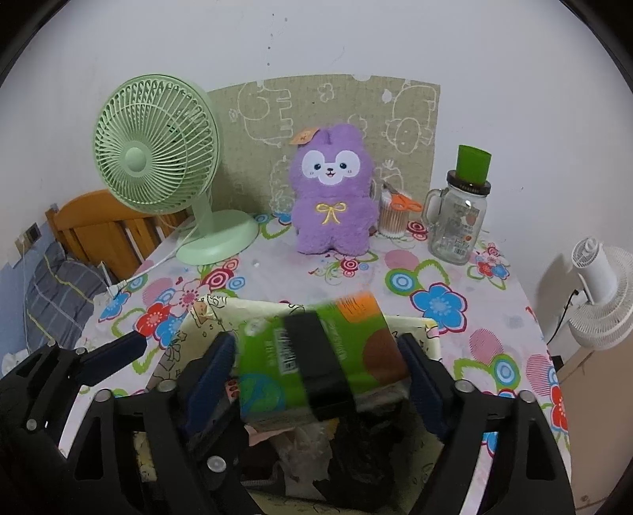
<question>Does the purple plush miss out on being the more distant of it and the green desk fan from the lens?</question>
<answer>no</answer>
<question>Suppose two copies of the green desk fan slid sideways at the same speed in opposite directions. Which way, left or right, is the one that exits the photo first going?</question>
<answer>left</answer>
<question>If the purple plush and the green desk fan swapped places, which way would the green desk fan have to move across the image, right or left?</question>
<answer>right</answer>
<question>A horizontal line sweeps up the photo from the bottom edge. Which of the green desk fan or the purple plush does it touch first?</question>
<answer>the purple plush</answer>
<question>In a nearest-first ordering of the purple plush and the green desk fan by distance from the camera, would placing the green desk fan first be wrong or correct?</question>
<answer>correct</answer>
